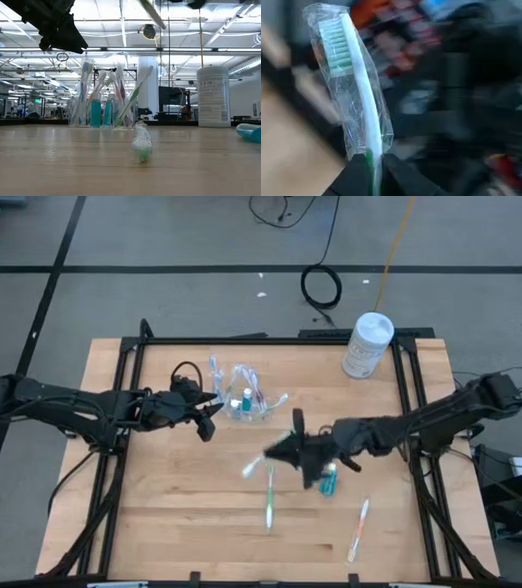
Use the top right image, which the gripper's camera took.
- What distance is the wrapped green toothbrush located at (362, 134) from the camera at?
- 11 cm
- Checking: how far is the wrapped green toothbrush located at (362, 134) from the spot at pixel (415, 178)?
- 3 cm
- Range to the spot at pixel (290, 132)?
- 49 cm
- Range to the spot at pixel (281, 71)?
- 57 cm
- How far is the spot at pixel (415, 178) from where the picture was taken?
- 8 cm
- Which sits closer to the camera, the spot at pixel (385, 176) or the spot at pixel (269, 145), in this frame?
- the spot at pixel (385, 176)
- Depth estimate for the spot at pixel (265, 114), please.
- 46 cm
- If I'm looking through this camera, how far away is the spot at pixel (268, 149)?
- 42 cm
